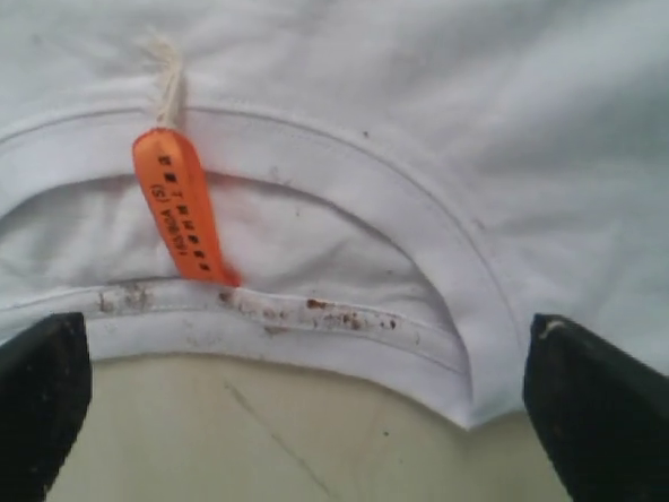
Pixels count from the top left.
Is the gripper's aim off the ribbed collar @ (320, 334) by no more than 2 in? Yes
